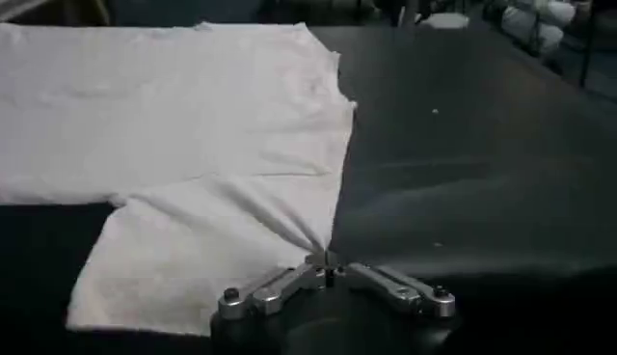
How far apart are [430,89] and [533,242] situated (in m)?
0.275

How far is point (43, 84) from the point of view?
44.2 centimetres

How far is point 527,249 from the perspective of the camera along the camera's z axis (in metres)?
0.255

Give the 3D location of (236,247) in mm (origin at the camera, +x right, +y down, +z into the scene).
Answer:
(-56, 49, 236)

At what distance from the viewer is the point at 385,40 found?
0.612m

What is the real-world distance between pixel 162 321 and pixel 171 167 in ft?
0.528

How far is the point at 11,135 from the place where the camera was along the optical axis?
352mm

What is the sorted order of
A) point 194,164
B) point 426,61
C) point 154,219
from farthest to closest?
point 426,61 → point 194,164 → point 154,219

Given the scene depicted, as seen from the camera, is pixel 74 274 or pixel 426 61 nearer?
pixel 74 274

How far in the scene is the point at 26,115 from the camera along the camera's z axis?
384mm

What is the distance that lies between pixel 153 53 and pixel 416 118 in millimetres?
449

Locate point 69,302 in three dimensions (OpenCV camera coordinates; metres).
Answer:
(-0.167, 0.084, 0.215)

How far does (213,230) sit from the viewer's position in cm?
25.2

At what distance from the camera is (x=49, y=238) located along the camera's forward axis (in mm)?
255

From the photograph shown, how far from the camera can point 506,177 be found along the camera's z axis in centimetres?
32.0

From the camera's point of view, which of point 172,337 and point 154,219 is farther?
point 154,219

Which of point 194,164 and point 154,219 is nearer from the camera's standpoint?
point 154,219

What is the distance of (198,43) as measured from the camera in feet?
1.867

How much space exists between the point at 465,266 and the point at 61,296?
0.972 feet

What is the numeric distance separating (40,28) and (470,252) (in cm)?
82.9

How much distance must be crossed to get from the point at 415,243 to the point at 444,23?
2.854 metres

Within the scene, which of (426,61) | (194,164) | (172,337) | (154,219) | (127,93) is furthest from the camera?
(426,61)

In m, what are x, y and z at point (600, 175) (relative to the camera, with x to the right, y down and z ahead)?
(0.302, -0.007, 0.324)
